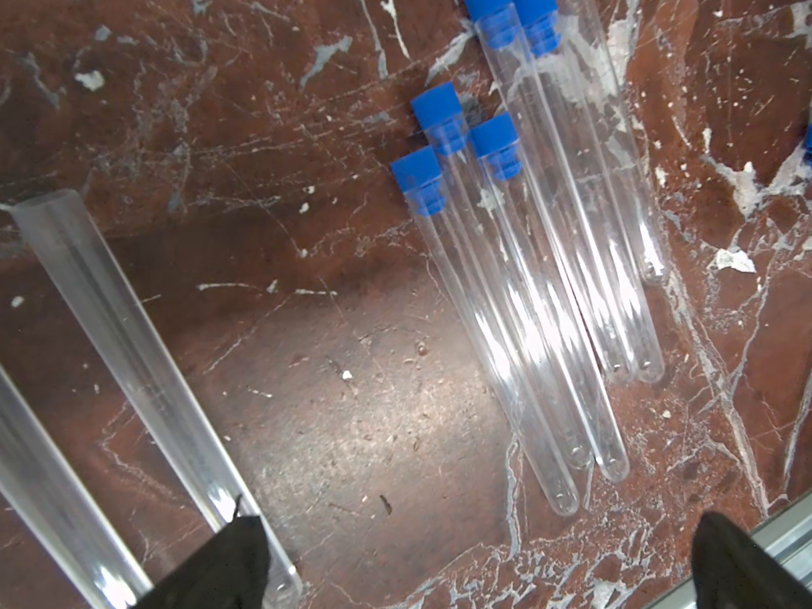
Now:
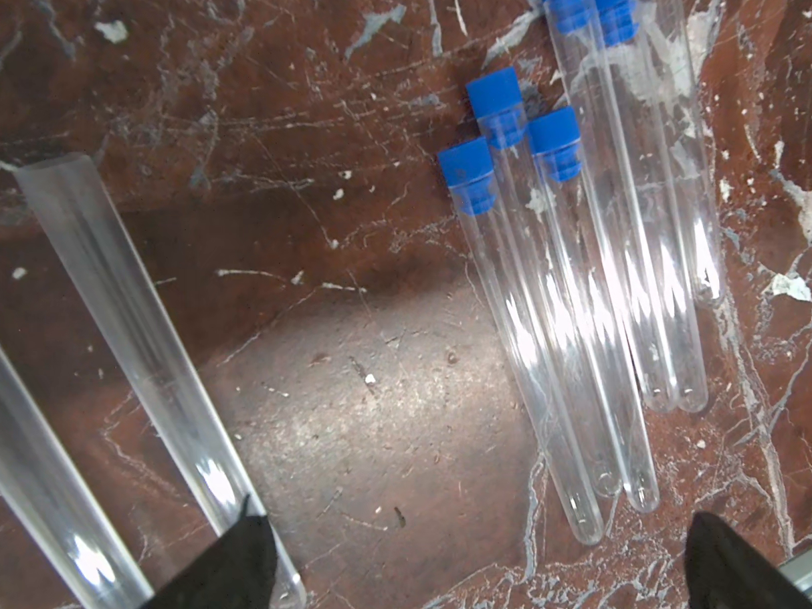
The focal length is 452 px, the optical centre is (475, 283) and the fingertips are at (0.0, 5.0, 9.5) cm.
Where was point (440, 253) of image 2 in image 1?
[402, 253]
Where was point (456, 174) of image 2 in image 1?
[408, 180]
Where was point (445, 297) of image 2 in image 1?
[410, 293]
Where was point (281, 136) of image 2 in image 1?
[248, 159]
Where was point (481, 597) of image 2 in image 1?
[470, 577]
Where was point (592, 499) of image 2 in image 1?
[567, 473]
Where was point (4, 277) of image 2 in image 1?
[4, 306]
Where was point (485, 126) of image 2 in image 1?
[432, 135]
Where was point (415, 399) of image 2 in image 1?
[390, 391]
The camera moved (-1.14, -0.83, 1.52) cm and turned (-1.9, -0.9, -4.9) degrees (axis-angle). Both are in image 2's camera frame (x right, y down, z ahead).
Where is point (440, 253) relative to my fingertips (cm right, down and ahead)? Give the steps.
Match in image 1: (402, 253)
Lens distortion: small
Corrected for the turn = (402, 253) rotated by (1.9, 0.9, 4.9) degrees = (413, 232)
Disparity in x = 413 − 440 = -27 px
Pixels from centre = 413 − 475 = -62 px
Depth = (focal length × move right − pixels from centre × move ahead) ÷ disparity = (452 × (-1.14) − (-62) × 1.52) ÷ (-27) = (-515.28 − (-94.24)) ÷ (-27) = -421.04 ÷ (-27) = 15.6 cm
Right of the camera = (x − centre x) × depth ÷ focal length = (440 − 475) × 15.6 ÷ 452 = -1.2 cm
Down from the camera = (y − centre y) × depth ÷ focal length = (253 − 283) × 15.6 ÷ 452 = -1.0 cm
From the fingertips = (right, down, depth) − fingertips = (-1.2, -1.0, 15.6) − (0.0, 5.0, 9.5) = (-1.2, -6.0, 6.1) cm
Would the fingertips close on that exact spot? no
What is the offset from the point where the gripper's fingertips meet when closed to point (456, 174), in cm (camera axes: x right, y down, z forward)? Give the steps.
Match in image 1: (408, 180)
Lens distortion: small
Corrected for the turn = (408, 180) rotated by (1.9, 0.9, 4.9) degrees = (424, 159)
Disparity in x = 424 − 456 = -32 px
Pixels from centre = 424 − 475 = -51 px
Depth = (focal length × move right − pixels from centre × move ahead) ÷ disparity = (452 × (-1.14) − (-51) × 1.52) ÷ (-32) = (-515.28 − (-77.52)) ÷ (-32) = -437.76 ÷ (-32) = 13.7 cm
Right of the camera ≈ -0.6 cm
Down from the camera ≈ -3.1 cm
From the fingertips = (right, down, depth) − fingertips = (-0.6, -3.1, 13.7) − (0.0, 5.0, 9.5) = (-0.6, -8.1, 4.2) cm
Would the fingertips close on that exact spot? no
